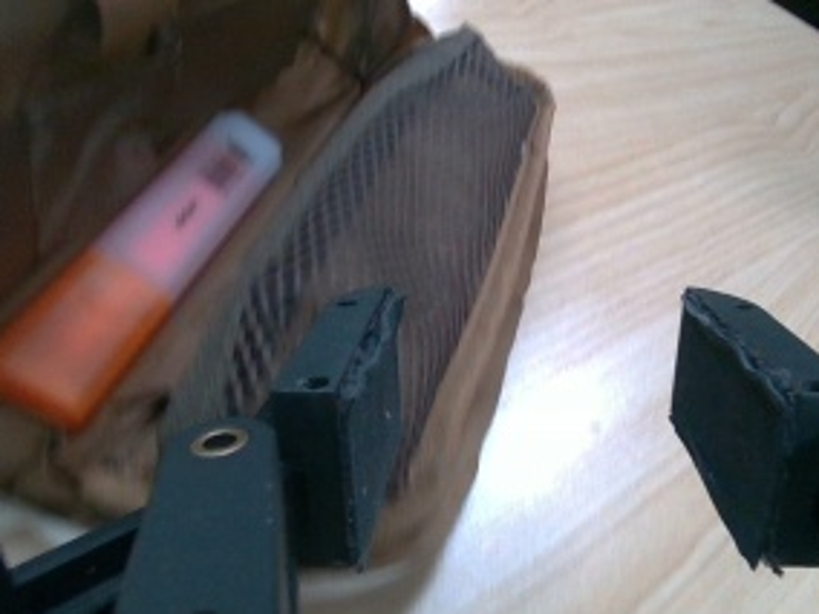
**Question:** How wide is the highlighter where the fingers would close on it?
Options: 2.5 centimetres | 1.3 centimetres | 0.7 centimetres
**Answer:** 2.5 centimetres

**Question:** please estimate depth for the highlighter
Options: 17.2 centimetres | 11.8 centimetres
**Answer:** 17.2 centimetres

